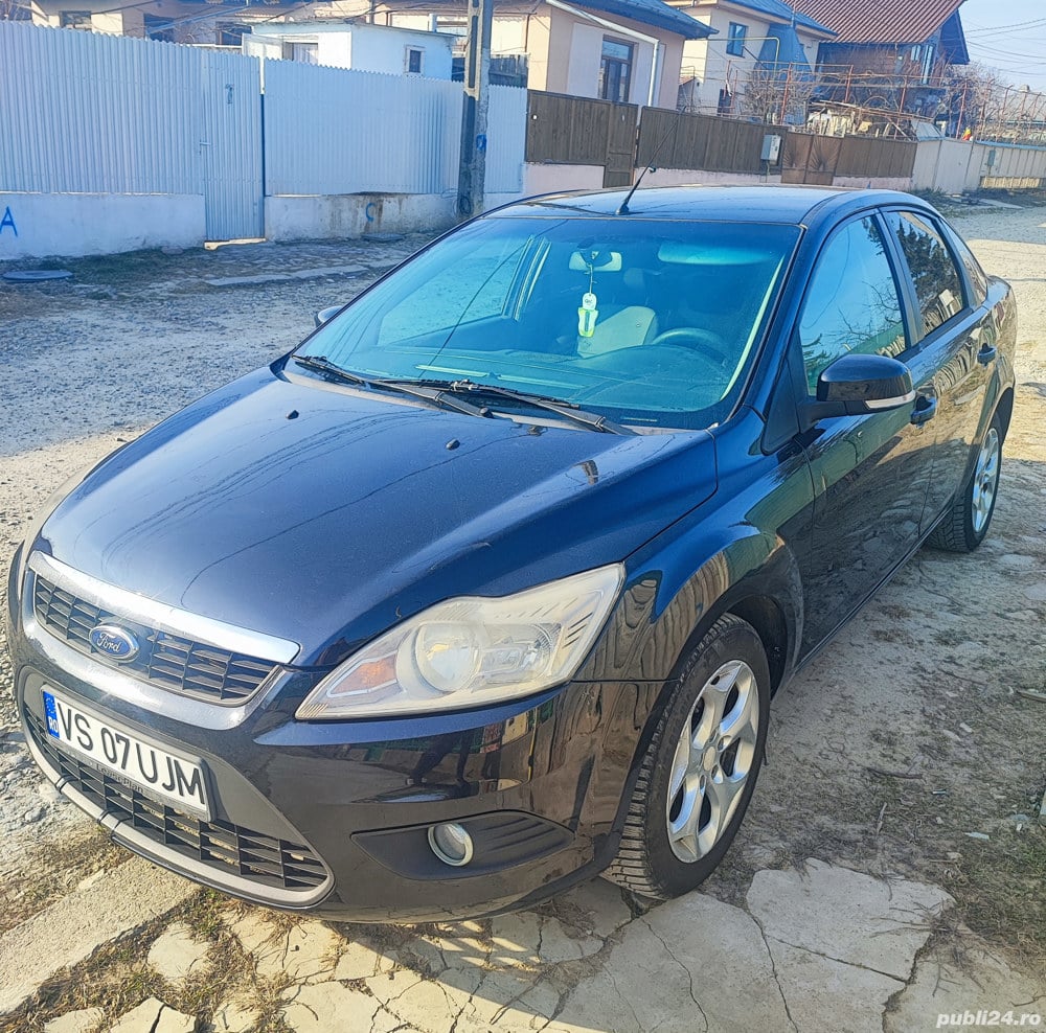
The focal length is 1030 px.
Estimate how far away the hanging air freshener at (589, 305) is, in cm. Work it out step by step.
Endpoints: (588, 264), (588, 338)
Real size: about 23.1 cm
Size in pixels = 338 - 264 = 74 px
Depth = focal length * real size / size in pixels = 1030 * 23.1 / 74 = 321.5 cm
